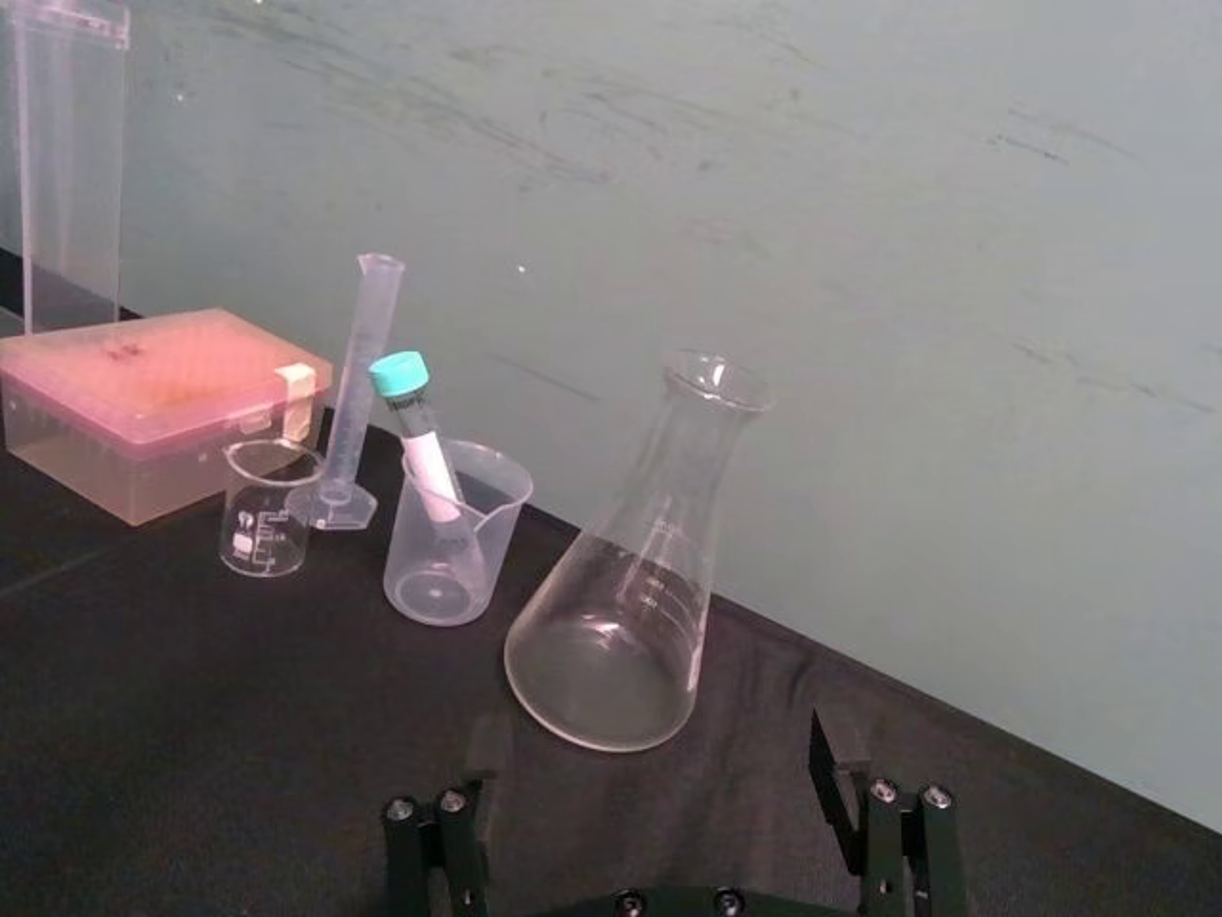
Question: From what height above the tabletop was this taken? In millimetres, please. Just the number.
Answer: 231

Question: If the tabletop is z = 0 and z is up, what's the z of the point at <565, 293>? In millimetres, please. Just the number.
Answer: 47

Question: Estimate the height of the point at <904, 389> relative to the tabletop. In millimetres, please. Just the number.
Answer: 88

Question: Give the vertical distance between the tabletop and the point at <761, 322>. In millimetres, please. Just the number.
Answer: 92

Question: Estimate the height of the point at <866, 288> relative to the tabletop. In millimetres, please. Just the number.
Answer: 147

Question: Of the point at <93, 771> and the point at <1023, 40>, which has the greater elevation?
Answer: point at <1023, 40>

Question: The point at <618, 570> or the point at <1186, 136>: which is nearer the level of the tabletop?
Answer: point at <618, 570>

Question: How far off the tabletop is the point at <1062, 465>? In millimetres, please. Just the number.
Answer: 83

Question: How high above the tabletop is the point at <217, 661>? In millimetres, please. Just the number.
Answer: 0

